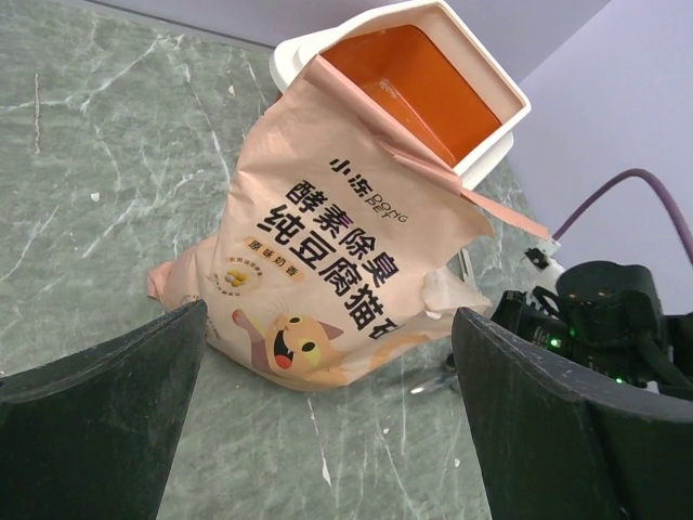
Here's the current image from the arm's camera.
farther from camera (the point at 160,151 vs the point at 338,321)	The point at 160,151
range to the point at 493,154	643 millimeters
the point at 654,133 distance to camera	719 millimeters
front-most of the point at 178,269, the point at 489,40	The point at 178,269
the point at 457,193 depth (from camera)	253 millimeters
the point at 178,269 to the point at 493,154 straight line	486 millimeters
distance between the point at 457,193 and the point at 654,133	681 millimeters
